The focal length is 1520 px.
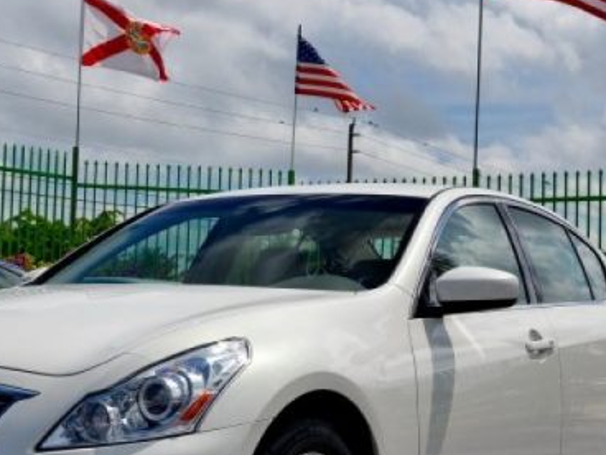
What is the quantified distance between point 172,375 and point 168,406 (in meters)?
0.10

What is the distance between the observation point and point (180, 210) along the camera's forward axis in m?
6.06

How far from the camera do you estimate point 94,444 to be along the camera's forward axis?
12.9 feet

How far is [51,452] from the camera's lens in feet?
12.8

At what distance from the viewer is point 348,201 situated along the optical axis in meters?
5.78

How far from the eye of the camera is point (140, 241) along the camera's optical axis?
592 centimetres

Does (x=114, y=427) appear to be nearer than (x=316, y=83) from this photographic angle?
Yes

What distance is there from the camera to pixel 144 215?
6.19 m

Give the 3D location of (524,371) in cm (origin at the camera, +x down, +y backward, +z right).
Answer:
(54, -572, 82)

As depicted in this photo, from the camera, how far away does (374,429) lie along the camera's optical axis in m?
4.69

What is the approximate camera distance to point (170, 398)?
13.2 feet

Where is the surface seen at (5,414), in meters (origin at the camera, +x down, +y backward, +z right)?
(0.50, -3.98, -0.79)

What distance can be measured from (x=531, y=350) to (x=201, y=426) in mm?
2130

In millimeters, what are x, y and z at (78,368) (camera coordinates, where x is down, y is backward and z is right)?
(381, -4085, -608)

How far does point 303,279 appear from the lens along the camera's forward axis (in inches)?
209

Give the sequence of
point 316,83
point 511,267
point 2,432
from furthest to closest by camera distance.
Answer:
point 316,83, point 511,267, point 2,432

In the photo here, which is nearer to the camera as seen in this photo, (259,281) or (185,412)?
(185,412)

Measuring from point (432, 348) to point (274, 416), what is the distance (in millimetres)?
1066

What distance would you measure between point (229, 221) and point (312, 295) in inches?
38.5

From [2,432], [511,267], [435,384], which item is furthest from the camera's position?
[511,267]

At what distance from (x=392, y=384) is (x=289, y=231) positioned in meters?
0.99

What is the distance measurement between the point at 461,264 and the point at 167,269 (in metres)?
1.10
